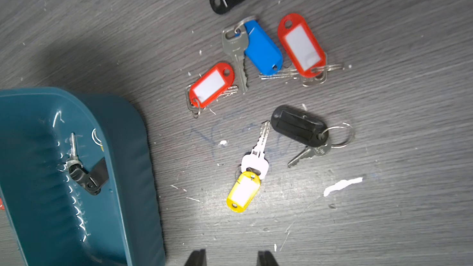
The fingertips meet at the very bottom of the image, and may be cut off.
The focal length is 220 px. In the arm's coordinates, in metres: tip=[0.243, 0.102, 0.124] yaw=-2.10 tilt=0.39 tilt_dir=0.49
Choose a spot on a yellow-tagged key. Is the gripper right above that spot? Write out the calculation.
Yellow-tagged key: pixel (245, 189)
Where the gripper would land: (280, 163)
Offset right in the image ≈ -0.033 m
Offset up in the image ≈ -0.027 m
Image right, in the arm's axes = (cos(yaw), sin(yaw)) = (cos(-2.10), sin(-2.10)) = (-0.505, -0.863)
Image up, in the arm's axes = (-sin(yaw), cos(yaw)) = (0.863, -0.505)
Move = offset right × image right + offset up × image up = -0.033 × (-0.505, -0.863) + (-0.027) × (0.863, -0.505) = (-0.007, 0.042) m
New position = tip + move = (0.243, 0.102) + (-0.007, 0.042) = (0.236, 0.144) m
Length of the move = √((-0.007)² + 0.042²) = 0.043 m
Lined up (within 0.02 m)? 0.043 ≥ 0.02, so no
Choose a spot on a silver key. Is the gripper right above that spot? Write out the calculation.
Silver key: pixel (234, 44)
Where the gripper would land: (280, 163)
Offset right in the image ≈ -0.044 m
Offset up in the image ≈ 0.097 m
Image right, in the arm's axes = (cos(yaw), sin(yaw)) = (cos(-2.10), sin(-2.10)) = (-0.505, -0.863)
Image up, in the arm's axes = (-sin(yaw), cos(yaw)) = (0.863, -0.505)
Move = offset right × image right + offset up × image up = -0.044 × (-0.505, -0.863) + 0.097 × (0.863, -0.505) = (0.106, -0.011) m
New position = tip + move = (0.243, 0.102) + (0.106, -0.011) = (0.349, 0.091) m
Length of the move = √(0.106² + (-0.011)²) = 0.107 m
Lined up (within 0.02 m)? 0.107 ≥ 0.02, so no
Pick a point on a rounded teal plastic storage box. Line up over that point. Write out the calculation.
Rounded teal plastic storage box: pixel (89, 239)
Where the gripper would land: (280, 163)
Offset right in the image ≈ -0.252 m
Offset up in the image ≈ -0.132 m
Image right, in the arm's axes = (cos(yaw), sin(yaw)) = (cos(-2.10), sin(-2.10)) = (-0.505, -0.863)
Image up, in the arm's axes = (-sin(yaw), cos(yaw)) = (0.863, -0.505)
Move = offset right × image right + offset up × image up = -0.252 × (-0.505, -0.863) + (-0.132) × (0.863, -0.505) = (0.013, 0.284) m
New position = tip + move = (0.243, 0.102) + (0.013, 0.284) = (0.256, 0.386) m
Length of the move = √(0.013² + 0.284²) = 0.284 m
Lined up before the move (within 0.02 m)? 0.284 ≥ 0.02, so no
